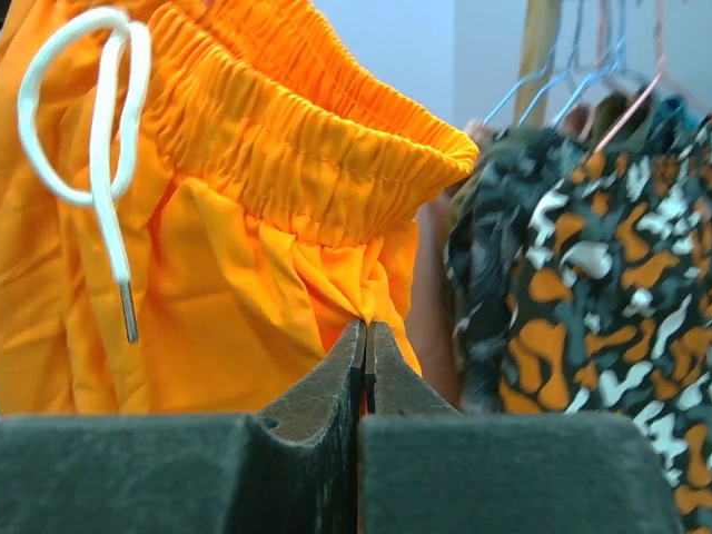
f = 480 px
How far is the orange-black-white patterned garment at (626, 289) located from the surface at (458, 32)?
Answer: 679 mm.
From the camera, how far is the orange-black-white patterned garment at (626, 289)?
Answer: 407 mm.
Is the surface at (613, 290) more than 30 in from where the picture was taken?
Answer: No.
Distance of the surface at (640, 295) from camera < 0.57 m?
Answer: Yes.
